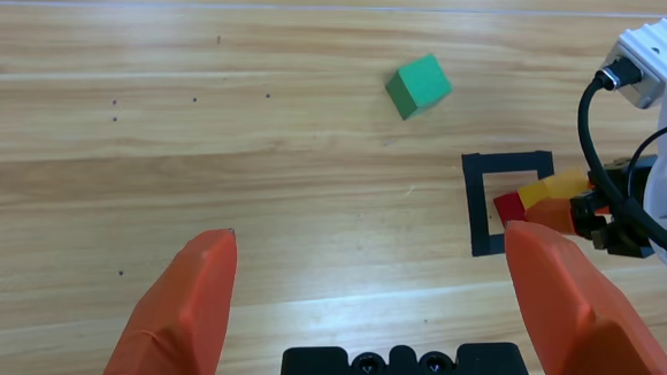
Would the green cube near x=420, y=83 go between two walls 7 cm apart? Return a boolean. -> true
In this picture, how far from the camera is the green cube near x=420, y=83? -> 41.4 cm
